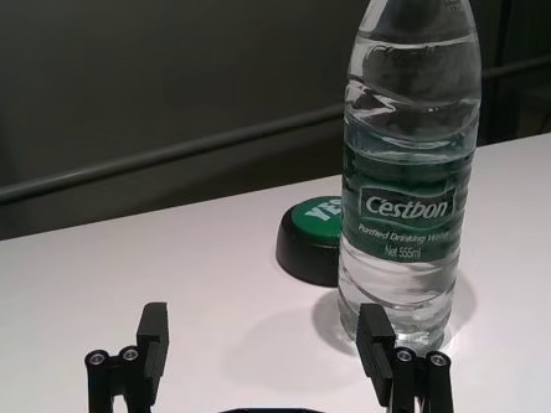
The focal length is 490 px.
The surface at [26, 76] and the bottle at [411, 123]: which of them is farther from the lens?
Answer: the surface at [26, 76]
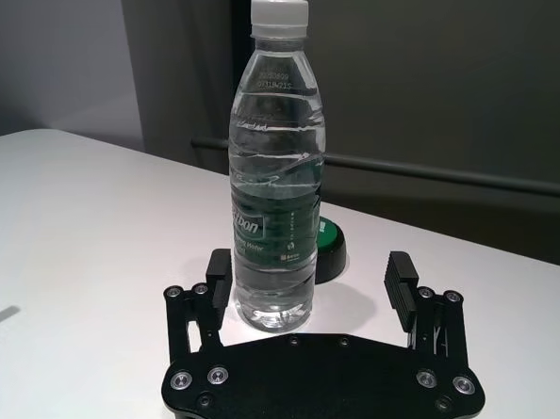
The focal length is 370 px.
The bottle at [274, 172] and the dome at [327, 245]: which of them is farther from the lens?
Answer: the dome
